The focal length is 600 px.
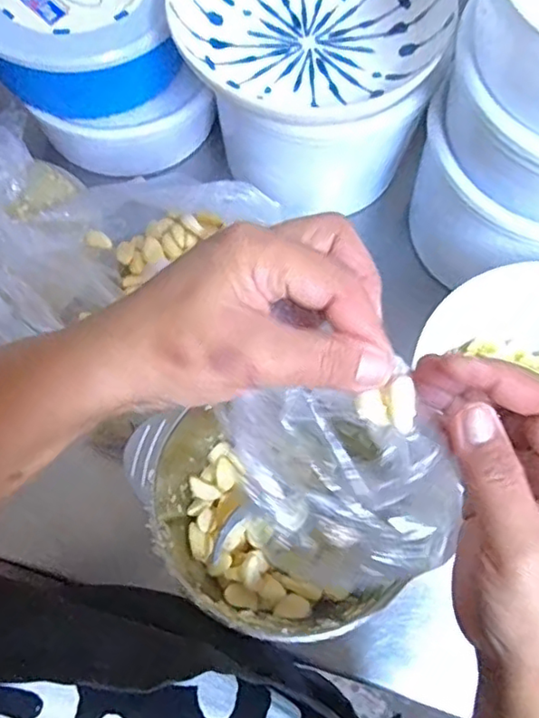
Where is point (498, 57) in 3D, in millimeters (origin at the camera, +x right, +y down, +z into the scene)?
(154, -202, 436)

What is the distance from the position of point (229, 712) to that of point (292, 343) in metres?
0.144

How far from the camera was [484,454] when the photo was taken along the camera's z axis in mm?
235

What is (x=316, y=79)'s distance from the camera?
519mm

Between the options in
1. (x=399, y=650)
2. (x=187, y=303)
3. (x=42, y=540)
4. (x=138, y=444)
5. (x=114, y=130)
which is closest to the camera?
(x=187, y=303)

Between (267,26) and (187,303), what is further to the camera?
(267,26)

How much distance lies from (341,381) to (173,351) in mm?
67

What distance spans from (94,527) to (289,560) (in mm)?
197

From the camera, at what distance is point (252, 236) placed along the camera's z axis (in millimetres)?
244

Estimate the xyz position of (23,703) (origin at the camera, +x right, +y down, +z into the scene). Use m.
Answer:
(-0.083, 0.115, 0.190)

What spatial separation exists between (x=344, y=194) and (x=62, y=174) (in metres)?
0.281

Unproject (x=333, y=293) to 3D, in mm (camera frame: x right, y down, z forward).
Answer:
(25, -25, 242)

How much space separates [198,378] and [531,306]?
0.405 meters

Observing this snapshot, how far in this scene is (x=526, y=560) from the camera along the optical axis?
0.733 ft

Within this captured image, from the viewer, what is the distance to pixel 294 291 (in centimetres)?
24.1

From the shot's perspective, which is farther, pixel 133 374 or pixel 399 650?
pixel 399 650

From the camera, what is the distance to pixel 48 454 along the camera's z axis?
271 millimetres

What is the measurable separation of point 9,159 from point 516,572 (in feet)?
1.561

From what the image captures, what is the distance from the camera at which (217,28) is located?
0.533 metres

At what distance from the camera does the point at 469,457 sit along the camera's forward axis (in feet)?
0.776

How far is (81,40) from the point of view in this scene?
53.1 centimetres

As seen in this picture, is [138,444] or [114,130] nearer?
[138,444]

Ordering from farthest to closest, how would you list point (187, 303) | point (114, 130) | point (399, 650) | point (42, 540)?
1. point (114, 130)
2. point (42, 540)
3. point (399, 650)
4. point (187, 303)
